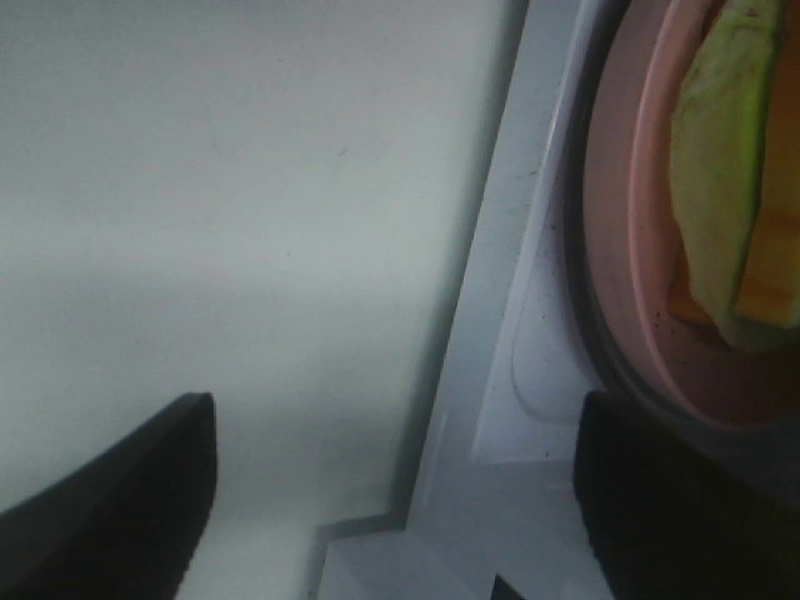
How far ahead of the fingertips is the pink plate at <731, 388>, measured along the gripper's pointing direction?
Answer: Around 12.1cm
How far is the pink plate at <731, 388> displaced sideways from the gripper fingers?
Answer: 13.9cm to the right
